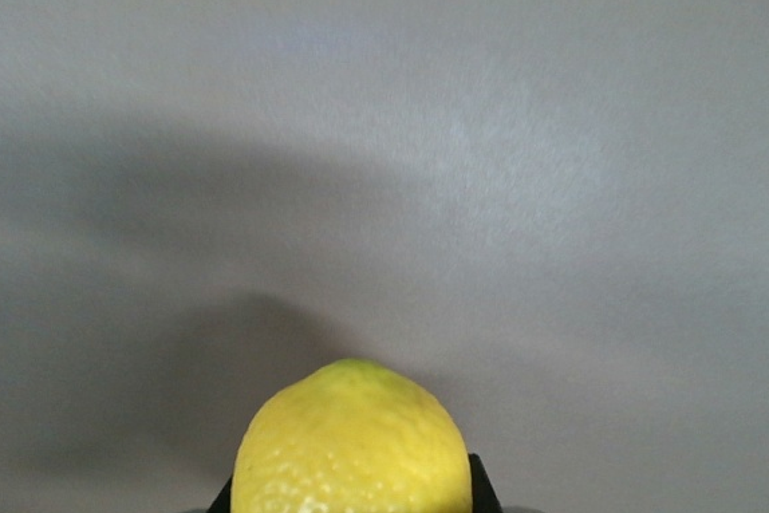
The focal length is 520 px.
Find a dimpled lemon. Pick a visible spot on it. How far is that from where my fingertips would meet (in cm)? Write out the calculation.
Where the fingertips would meet: at (363, 474), depth ≈ 16.4 cm
Dimpled lemon: at (350, 494), depth ≈ 10.9 cm
Forward = object depth − fingertip depth = 10.9 − 16.4 = -5.5 cm
Right of the fingertips ≈ 0.1 cm
Down from the fingertips ≈ -1.6 cm
Straight-line distance = √(forward² + right² + down²) = √((-5.5)² + 0.1² + (-1.6)²) = 5.7 cm
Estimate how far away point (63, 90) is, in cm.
17.3
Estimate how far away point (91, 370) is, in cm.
19.2
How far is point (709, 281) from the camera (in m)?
0.206
